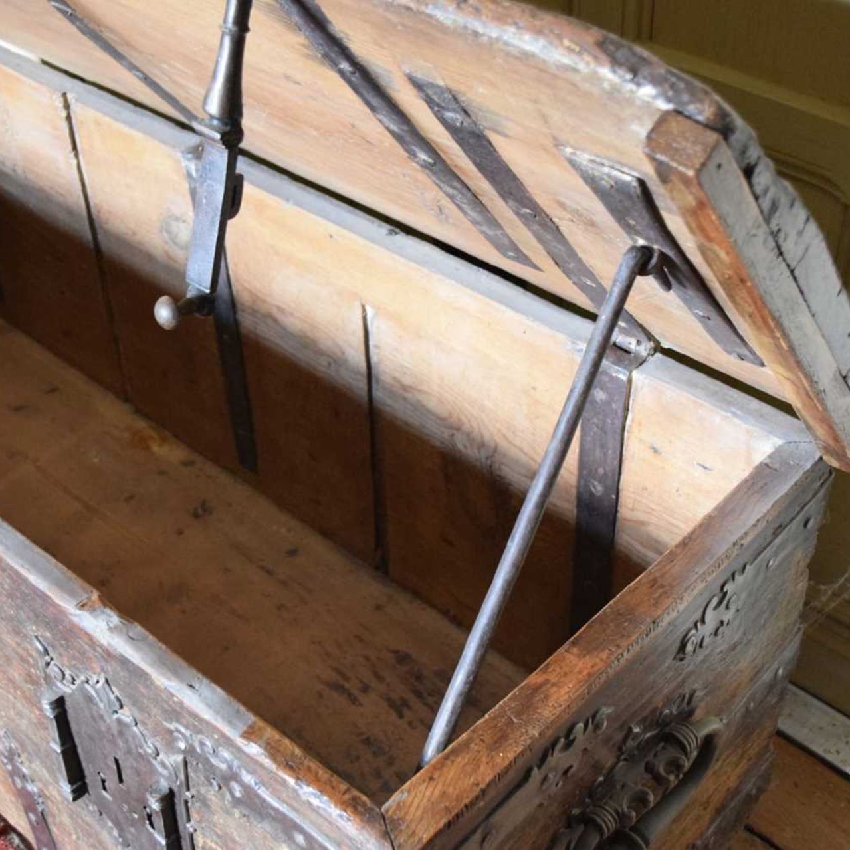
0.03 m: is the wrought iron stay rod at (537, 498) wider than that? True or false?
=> false
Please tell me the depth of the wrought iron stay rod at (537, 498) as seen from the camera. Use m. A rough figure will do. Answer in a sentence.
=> The camera is 1.7 m from the wrought iron stay rod at (537, 498).
